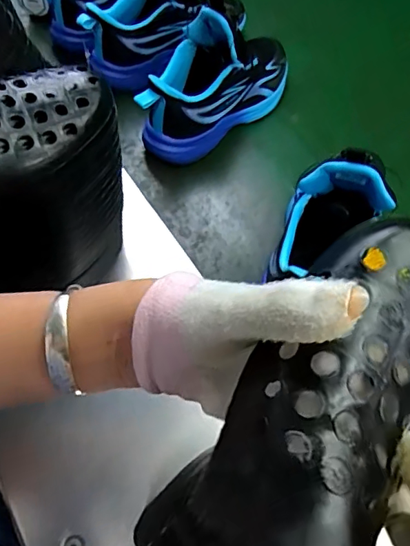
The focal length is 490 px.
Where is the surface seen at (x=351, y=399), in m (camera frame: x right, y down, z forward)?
(0.051, 0.043, 0.179)

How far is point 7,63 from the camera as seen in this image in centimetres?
37.0

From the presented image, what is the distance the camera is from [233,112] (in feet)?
1.975

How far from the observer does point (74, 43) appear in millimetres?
702

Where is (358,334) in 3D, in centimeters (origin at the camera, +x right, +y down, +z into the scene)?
(5.7, 2.2, 18.7)

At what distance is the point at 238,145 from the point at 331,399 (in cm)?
49.7

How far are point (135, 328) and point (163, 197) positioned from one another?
37.4 cm

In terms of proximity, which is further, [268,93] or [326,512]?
[268,93]

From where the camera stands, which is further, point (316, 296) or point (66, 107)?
point (66, 107)

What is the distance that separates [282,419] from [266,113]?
54.6 centimetres

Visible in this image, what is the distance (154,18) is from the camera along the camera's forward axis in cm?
61.0

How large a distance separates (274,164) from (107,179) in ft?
0.934

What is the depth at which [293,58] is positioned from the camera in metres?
0.656

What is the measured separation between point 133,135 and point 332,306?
0.525m

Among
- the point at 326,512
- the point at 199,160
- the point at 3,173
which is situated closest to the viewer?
the point at 326,512

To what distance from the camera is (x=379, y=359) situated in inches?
7.41

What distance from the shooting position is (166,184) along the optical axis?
0.604 metres

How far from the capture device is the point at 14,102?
1.119 feet

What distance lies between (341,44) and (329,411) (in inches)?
24.38

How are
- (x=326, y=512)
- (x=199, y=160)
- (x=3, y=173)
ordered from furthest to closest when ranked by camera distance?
(x=199, y=160) > (x=3, y=173) > (x=326, y=512)

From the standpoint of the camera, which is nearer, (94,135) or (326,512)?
(326,512)

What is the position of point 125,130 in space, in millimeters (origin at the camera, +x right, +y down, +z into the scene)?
(-109, -197, 662)

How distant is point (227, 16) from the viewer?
0.531 m
